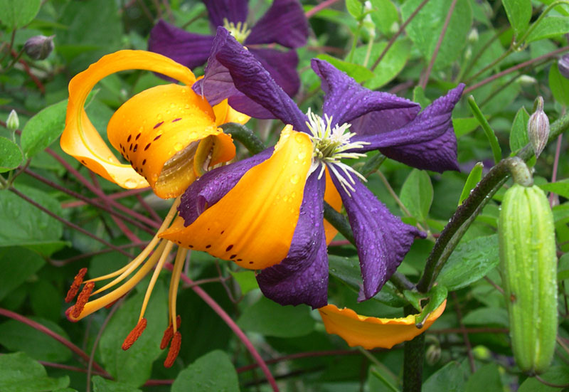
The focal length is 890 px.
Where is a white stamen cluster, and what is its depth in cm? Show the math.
Location: (333, 149)
Opposite edges: (309, 109), (354, 191)
Size in pixels = √((354 - 309)² + (191 - 109)²) = 94 px
Physical size ≈ 2.6 cm
Distance = focal length · physical size / size in pixels = 890 · 2.6 / 94 = 24.6 cm
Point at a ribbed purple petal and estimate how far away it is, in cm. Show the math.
Location: (302, 256)
Opposite edges: (291, 303), (316, 171)
Size in pixels = √((316 - 291)² + (303 - 171)²) = 134 px
Physical size ≈ 3.5 cm
Distance = focal length · physical size / size in pixels = 890 · 3.5 / 134 = 23.2 cm
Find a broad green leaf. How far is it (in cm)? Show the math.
Location: (143, 346)
Opposite edges: (117, 380), (158, 281)
Size in pixels = √((158 - 117)² + (380 - 281)²) = 107 px
Physical size ≈ 3.8 cm
Distance = focal length · physical size / size in pixels = 890 · 3.8 / 107 = 31.6 cm
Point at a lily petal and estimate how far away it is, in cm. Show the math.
Location: (257, 213)
Opposite edges: (208, 252), (311, 153)
Size in pixels = √((311 - 208)² + (252 - 153)²) = 143 px
Physical size ≈ 3.5 cm
Distance = focal length · physical size / size in pixels = 890 · 3.5 / 143 = 21.8 cm
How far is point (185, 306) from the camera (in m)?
0.42
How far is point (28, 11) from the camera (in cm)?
35.0
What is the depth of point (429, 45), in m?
0.38
